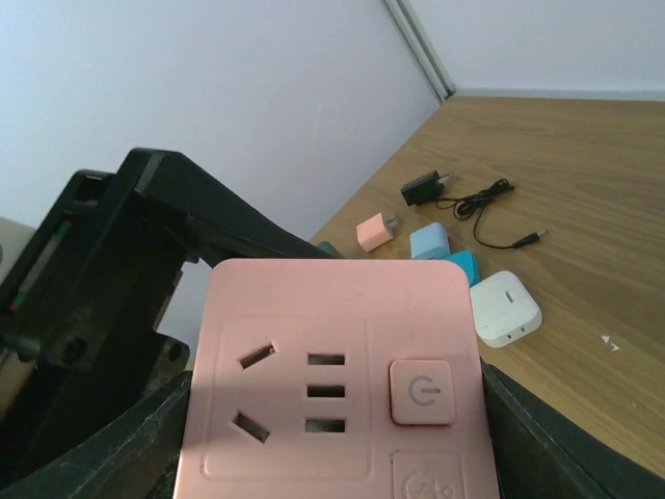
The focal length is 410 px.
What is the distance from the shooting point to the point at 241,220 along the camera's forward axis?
124 millimetres

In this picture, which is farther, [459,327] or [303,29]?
[303,29]

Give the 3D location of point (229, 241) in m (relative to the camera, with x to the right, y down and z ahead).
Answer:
(-0.033, -0.003, 0.126)

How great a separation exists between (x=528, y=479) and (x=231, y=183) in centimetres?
64.4

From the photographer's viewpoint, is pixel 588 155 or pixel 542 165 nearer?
pixel 588 155

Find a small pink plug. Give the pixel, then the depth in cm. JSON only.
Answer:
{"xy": [374, 231], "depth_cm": 54.9}

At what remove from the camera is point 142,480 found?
69mm

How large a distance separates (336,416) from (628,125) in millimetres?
498

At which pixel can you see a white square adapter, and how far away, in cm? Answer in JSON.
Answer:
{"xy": [505, 307], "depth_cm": 36.5}

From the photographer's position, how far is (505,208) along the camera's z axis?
1.520ft

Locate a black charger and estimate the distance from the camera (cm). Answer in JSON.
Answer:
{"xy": [421, 188], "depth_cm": 54.1}

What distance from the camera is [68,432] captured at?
0.415 feet

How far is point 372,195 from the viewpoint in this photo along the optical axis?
661 mm

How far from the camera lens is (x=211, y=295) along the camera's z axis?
0.295ft

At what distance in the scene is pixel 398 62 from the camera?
705 mm

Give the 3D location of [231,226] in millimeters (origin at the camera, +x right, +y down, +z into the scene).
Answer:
(-31, -7, 122)

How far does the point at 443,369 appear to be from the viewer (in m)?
0.08

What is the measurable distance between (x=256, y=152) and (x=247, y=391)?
24.38 inches

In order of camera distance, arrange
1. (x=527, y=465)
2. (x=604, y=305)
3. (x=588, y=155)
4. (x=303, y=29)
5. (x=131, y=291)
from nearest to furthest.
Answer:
(x=527, y=465) < (x=131, y=291) < (x=604, y=305) < (x=588, y=155) < (x=303, y=29)

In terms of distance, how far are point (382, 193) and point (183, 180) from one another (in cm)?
54.1
